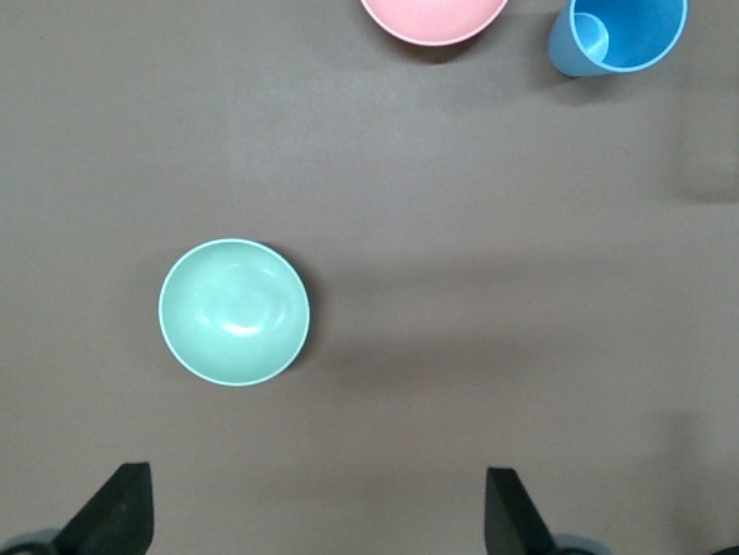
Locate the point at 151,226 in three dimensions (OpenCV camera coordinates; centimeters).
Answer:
(-21.0, -4.9, 54.2)

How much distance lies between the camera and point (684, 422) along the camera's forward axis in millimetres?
564

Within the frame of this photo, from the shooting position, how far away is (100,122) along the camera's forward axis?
523mm

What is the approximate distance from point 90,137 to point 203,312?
0.195 metres

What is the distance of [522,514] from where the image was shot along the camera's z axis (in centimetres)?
12.3

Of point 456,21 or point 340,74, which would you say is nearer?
point 456,21

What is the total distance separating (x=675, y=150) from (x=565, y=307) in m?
0.173

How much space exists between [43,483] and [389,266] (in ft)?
1.424

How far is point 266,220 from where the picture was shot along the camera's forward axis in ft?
1.766

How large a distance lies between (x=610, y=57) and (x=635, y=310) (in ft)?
0.763

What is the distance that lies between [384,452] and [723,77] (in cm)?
47.2

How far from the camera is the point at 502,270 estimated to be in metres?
0.541

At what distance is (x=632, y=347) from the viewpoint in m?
0.551

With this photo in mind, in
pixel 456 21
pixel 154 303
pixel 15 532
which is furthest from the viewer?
pixel 15 532

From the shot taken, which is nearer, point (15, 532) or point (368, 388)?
point (368, 388)

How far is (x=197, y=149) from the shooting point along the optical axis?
526 millimetres

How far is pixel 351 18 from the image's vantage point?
502mm

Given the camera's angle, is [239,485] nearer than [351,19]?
No

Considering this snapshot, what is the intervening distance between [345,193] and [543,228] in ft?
0.617

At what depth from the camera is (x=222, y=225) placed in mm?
540

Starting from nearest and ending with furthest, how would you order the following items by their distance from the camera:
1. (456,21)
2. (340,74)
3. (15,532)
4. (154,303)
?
1. (456,21)
2. (340,74)
3. (154,303)
4. (15,532)

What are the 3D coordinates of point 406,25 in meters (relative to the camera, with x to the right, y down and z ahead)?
(0.032, -0.215, 0.481)

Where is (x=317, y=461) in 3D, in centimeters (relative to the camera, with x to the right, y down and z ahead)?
(-5.3, 18.9, 58.2)
